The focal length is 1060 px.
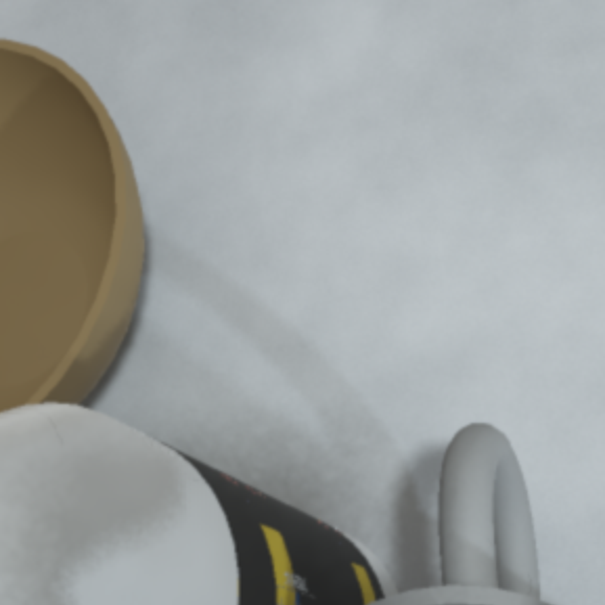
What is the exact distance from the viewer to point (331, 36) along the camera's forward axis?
330mm

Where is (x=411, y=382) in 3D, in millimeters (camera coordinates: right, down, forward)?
(29, 21, 281)

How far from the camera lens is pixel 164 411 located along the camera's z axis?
12.01 inches

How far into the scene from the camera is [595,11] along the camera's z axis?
11.84 inches

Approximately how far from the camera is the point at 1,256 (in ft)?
1.12

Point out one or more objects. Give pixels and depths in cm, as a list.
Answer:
- bottle (13, 587): 13.5 cm

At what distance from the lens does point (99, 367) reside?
0.28 m

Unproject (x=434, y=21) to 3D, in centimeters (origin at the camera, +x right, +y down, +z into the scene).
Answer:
(3.8, -8.1, 31.8)

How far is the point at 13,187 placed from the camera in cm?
34.3

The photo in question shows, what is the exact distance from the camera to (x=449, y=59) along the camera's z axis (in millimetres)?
312

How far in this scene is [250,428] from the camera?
293 millimetres
